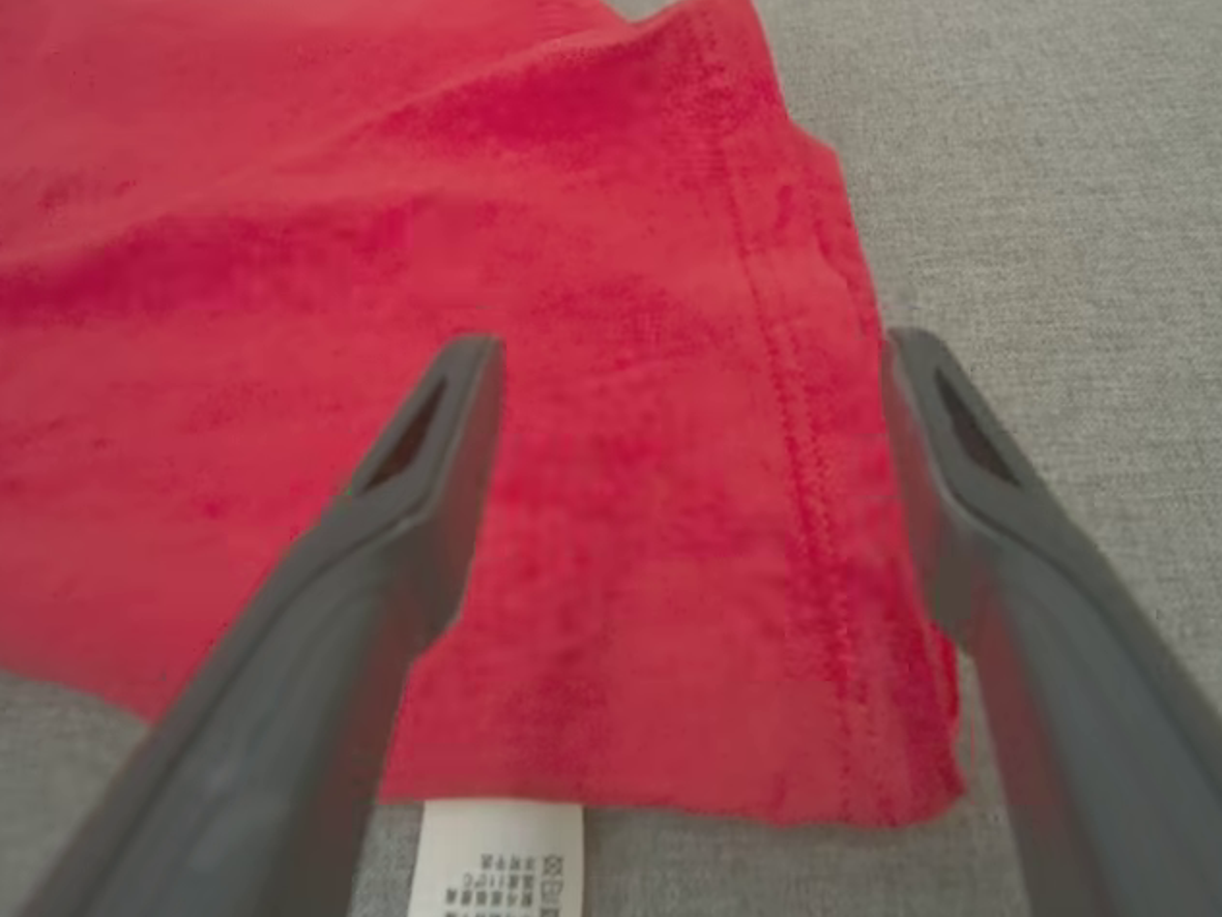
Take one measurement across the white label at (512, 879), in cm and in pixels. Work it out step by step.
Physical size: about 2.5 cm
Edge pixels: (410, 879), (584, 879)
Size in the image = 584 - 410 = 174 px
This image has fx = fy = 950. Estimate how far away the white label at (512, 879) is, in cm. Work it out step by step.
Depth = focal length * physical size / size in the image = 950 * 2.5 / 174 = 13.6 cm
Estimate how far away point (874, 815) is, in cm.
13.4
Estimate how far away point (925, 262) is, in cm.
20.5
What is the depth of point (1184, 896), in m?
0.055
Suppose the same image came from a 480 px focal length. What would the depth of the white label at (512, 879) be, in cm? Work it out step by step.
Depth = focal length * physical size / size in the image = 480 * 2.5 / 174 = 6.9 cm
